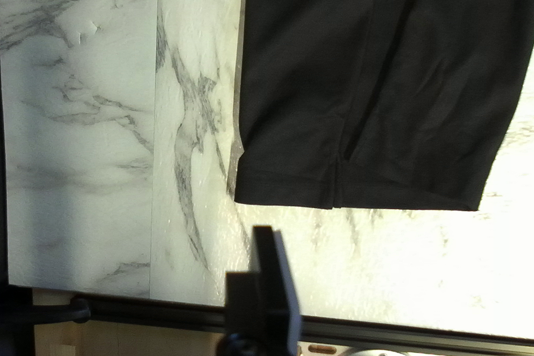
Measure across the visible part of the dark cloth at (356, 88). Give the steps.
Real size ≈ 24.2 cm
Endpoints: (241, 87), (519, 91)
Apparent size = √((519 − 241)² + (91 − 87)²) = 278 px
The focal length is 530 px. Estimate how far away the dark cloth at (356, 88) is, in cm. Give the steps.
Depth = focal length × real size / apparent size = 530 × 24.2 / 278 = 46.1 cm
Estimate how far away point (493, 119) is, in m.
0.468
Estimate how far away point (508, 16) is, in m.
0.447
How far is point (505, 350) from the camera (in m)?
0.516
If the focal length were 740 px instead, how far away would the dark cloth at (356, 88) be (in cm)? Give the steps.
Depth = focal length × real size / apparent size = 740 × 24.2 / 278 = 64.4 cm
